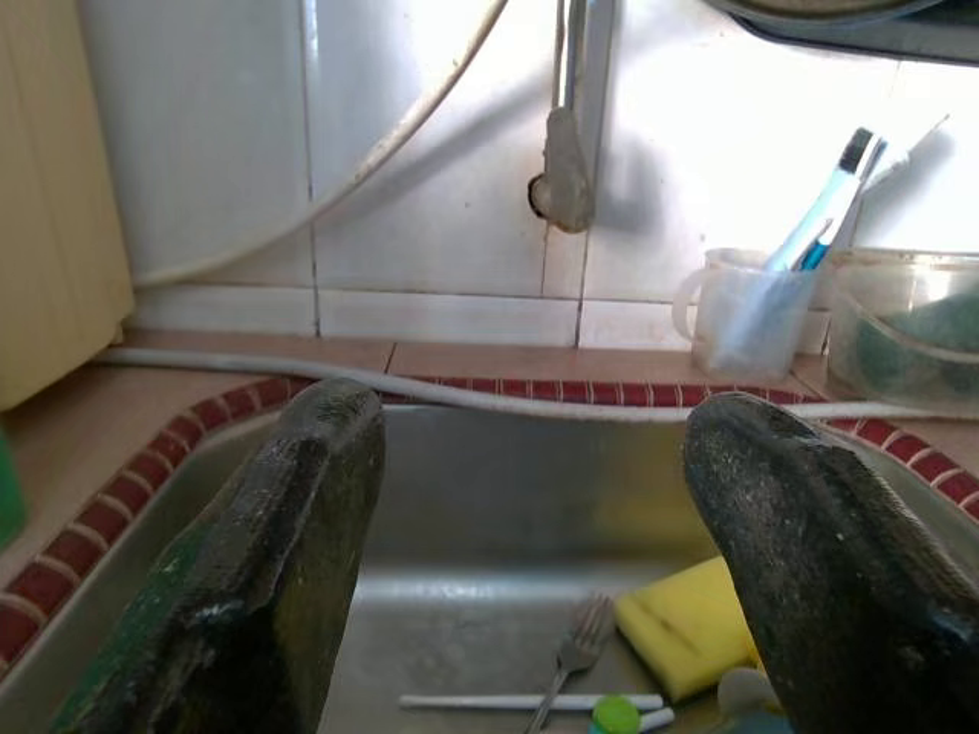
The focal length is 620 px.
Prompt: How wide is the cup at (753, 309) from the gripper's point of view (inches)?
Response: 3.4

Prompt: Report the depth value at the fork at (583, 643). Give it in inches.
Response: 15.6

Prompt: distance camera the cup at (753, 309)
Give it in inches.
Response: 15.3

